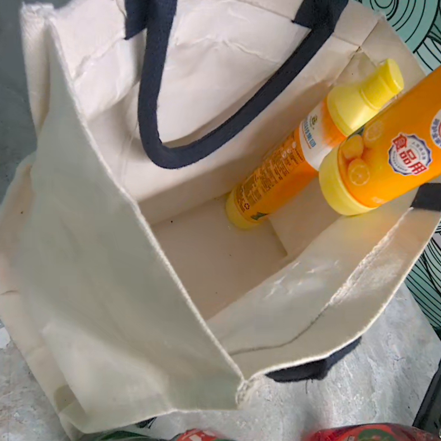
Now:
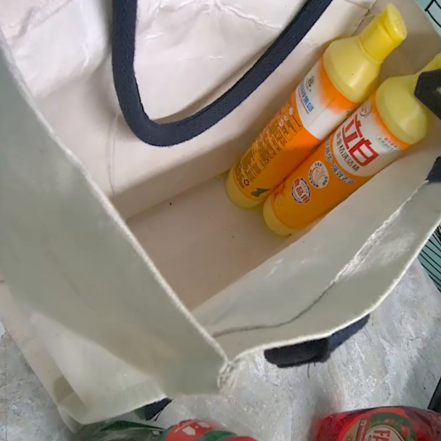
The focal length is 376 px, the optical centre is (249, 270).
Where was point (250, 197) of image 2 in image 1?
[249, 219]
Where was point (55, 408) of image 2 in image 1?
[55, 417]
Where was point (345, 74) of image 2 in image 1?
[346, 115]
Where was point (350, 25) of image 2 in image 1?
[344, 62]
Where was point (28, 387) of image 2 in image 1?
[30, 395]
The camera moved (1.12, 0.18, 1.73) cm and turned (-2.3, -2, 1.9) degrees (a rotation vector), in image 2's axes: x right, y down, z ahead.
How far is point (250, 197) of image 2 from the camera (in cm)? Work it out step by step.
Match in image 1: (249, 219)
Lens distortion: small, but non-square pixels can throw off triangulation
Estimated depth ≈ 43.6 cm
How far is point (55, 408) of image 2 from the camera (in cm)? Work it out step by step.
Match in image 1: (55, 417)
Lens distortion: small, but non-square pixels can throw off triangulation
Estimated depth ≈ 29.9 cm
